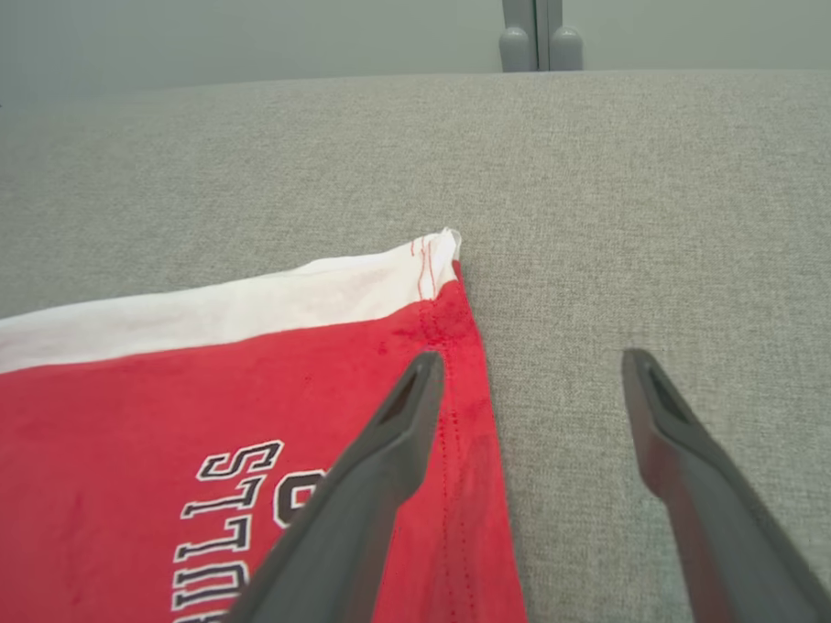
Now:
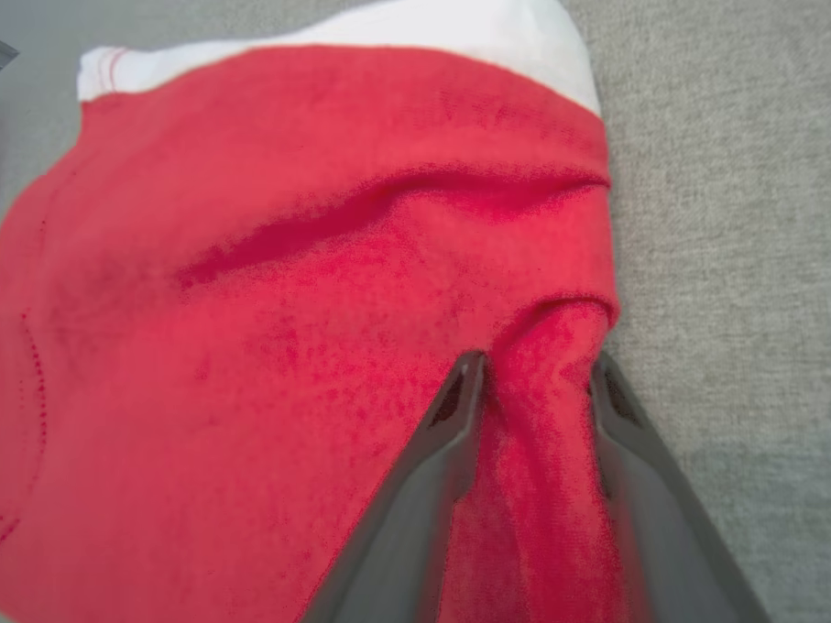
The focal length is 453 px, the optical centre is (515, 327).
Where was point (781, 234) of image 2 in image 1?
[533, 519]
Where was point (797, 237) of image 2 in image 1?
[541, 524]
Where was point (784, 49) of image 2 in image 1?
[564, 382]
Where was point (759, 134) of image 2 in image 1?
[535, 440]
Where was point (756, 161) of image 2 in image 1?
[529, 460]
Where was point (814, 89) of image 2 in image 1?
[574, 417]
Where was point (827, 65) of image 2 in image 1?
[585, 402]
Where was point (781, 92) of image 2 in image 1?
[555, 414]
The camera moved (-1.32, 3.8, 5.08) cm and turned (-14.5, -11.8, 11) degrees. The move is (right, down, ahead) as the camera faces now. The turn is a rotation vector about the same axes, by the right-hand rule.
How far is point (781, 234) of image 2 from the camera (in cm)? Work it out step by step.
Same point in image 1: (533, 519)
Lens distortion: small
Corrected for the turn = (533, 519) rotated by (14.5, 11.8, -11) degrees = (649, 384)
Shift in y = 384 - 234 = 150 px
Pixels from centre = 384 - 327 = 57 px
Depth = (focal length * move down - pixels from centre * move ahead) / shift = (453 * 3.8 - 57 * 5.08) / 150 = (1721.4 - 289.56) / 150 = 1431.84 / 150 = 9.5 cm
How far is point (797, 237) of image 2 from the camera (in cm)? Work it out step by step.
Same point in image 1: (541, 524)
Lens distortion: small
Corrected for the turn = (541, 524) rotated by (14.5, 11.8, -11) degrees = (657, 387)
Shift in y = 387 - 237 = 150 px
Pixels from centre = 387 - 327 = 60 px
Depth = (focal length * move down - pixels from centre * move ahead) / shift = (453 * 3.8 - 60 * 5.08) / 150 = (1721.4 - 304.8) / 150 = 1416.6 / 150 = 9.4 cm
